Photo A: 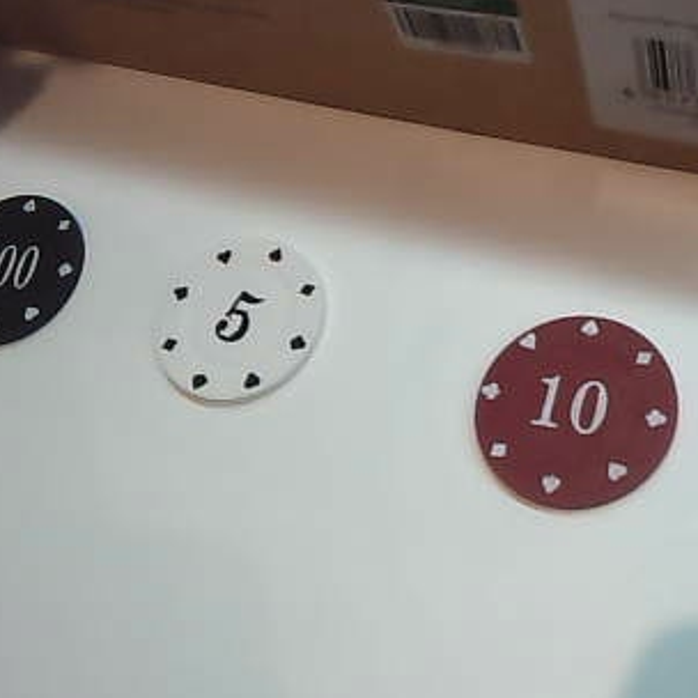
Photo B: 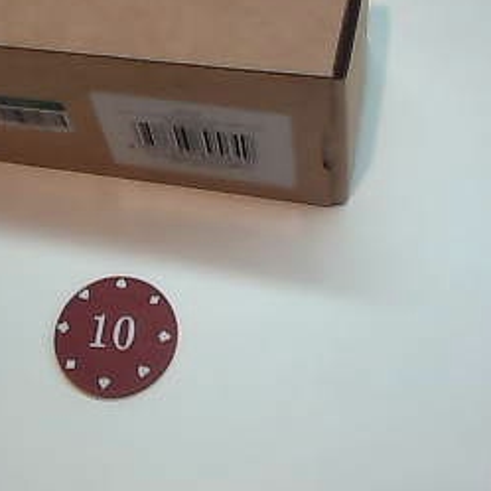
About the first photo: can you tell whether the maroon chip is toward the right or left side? right
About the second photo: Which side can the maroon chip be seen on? left
